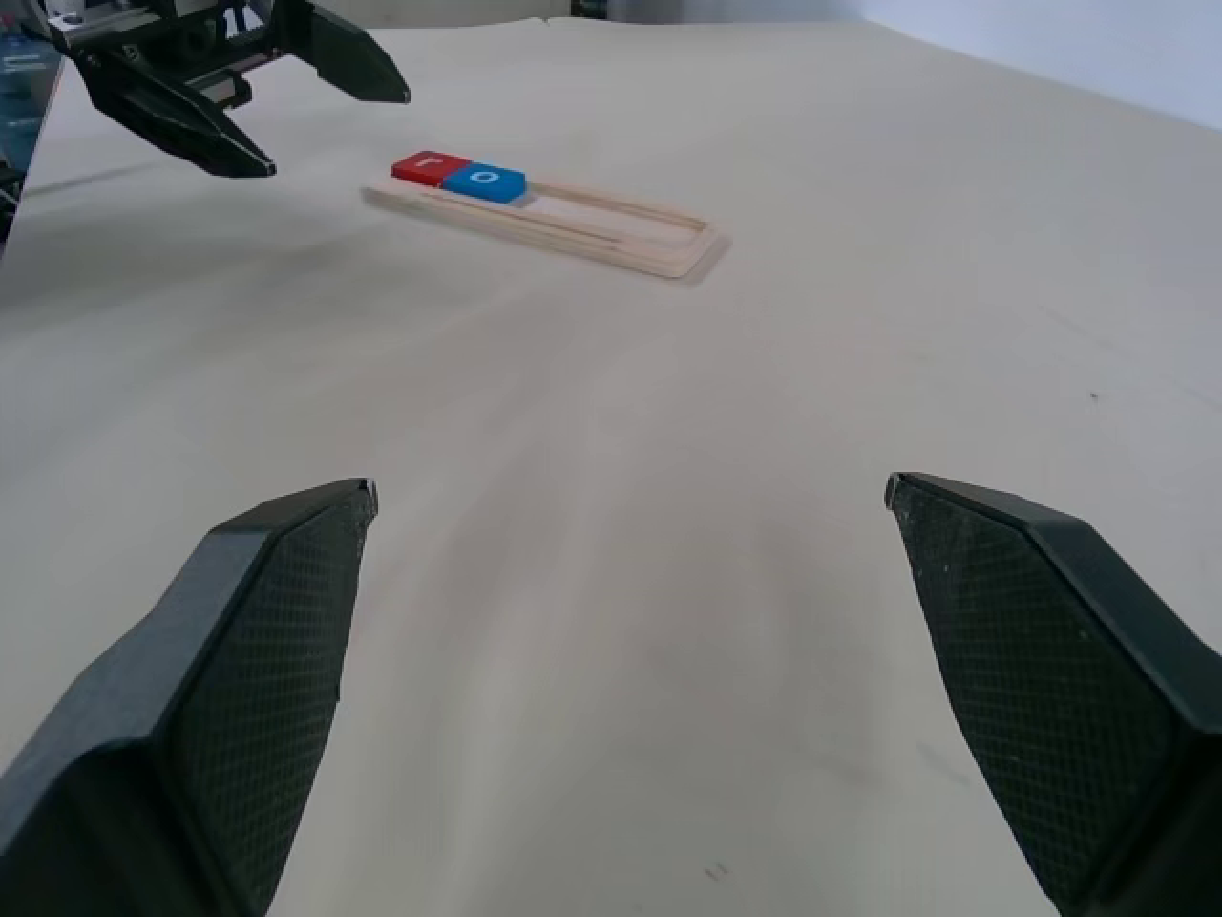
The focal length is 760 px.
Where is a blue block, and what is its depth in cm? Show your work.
Pixel: (489, 182)
Endpoints: (453, 173), (526, 192)
Size in pixels = sqrt((526 - 453)**2 + (192 - 173)**2) = 75 px
True size ~ 3.7 cm
Distance = focal length * true size / size in pixels = 760 * 3.7 / 75 = 37.5 cm
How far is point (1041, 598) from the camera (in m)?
0.070
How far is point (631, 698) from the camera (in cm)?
15.7
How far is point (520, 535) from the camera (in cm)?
19.4
